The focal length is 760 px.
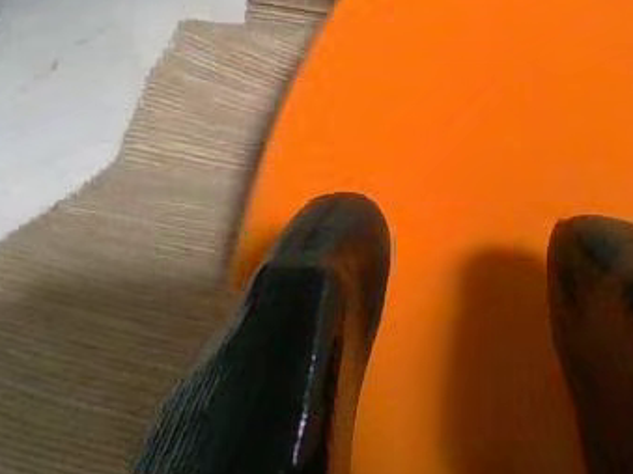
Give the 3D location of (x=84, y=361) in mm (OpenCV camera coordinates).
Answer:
(-41, 22, 143)

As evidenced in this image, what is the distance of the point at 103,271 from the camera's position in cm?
16.4

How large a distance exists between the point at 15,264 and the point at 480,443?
11.6 cm

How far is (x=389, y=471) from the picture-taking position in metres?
0.092

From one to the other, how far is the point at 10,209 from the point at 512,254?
134 mm

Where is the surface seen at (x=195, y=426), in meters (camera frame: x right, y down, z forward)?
(-0.010, 0.015, 0.065)

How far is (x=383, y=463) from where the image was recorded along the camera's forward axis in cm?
9.2

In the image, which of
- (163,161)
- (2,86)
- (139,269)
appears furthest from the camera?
(2,86)

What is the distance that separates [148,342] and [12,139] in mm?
107

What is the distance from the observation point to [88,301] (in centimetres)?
15.7

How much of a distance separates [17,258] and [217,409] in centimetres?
12.2

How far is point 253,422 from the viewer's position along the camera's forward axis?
0.063 metres

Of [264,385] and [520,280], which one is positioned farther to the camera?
[520,280]

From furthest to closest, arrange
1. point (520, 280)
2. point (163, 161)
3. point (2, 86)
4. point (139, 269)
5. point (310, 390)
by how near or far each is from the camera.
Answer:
point (2, 86), point (163, 161), point (139, 269), point (520, 280), point (310, 390)

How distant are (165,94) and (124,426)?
0.106m

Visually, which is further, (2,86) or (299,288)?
(2,86)

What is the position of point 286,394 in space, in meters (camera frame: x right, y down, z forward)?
(-0.002, 0.013, 0.064)

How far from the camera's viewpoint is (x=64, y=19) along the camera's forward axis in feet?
0.940

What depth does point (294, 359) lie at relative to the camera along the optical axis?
2.62 inches

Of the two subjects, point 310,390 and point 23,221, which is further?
point 23,221

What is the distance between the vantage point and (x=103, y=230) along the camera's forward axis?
0.580ft

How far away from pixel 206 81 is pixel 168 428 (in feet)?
0.505

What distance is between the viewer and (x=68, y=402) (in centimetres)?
13.6
